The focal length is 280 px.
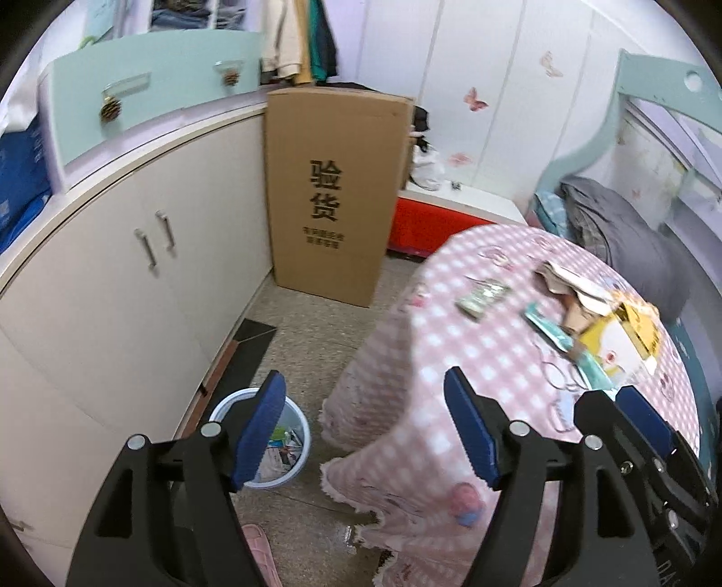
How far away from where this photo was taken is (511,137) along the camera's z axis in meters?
1.129

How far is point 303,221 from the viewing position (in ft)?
3.126

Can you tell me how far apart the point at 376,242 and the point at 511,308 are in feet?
2.447

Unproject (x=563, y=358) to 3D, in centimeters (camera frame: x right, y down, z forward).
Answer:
(20.3, 5.8, 22.5)

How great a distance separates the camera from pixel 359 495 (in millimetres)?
302

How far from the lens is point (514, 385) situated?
200 millimetres

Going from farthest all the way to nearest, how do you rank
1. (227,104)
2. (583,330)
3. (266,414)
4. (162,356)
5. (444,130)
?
1. (444,130)
2. (227,104)
3. (162,356)
4. (583,330)
5. (266,414)

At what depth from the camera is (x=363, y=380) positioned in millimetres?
373

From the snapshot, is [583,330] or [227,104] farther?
[227,104]

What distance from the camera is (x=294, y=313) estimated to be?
44.20 inches

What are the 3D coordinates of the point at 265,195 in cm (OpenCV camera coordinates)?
(-36.2, -39.1, 92.6)

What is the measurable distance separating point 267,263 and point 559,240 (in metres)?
1.046

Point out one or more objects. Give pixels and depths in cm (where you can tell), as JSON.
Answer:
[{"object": "pink slipper", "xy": [260, 556]}, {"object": "pale blue trash bin", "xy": [289, 445], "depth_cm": 73.0}, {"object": "white cabinet", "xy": [136, 280], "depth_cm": 43.8}, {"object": "red bin", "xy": [424, 226], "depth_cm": 126.1}, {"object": "tall cardboard box", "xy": [334, 194], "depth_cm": 86.1}]

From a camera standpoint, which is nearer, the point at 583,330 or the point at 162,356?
the point at 583,330

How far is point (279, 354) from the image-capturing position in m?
0.985

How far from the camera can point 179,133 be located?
0.457 m

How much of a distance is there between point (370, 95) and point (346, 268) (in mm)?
642

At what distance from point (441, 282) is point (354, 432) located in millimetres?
366
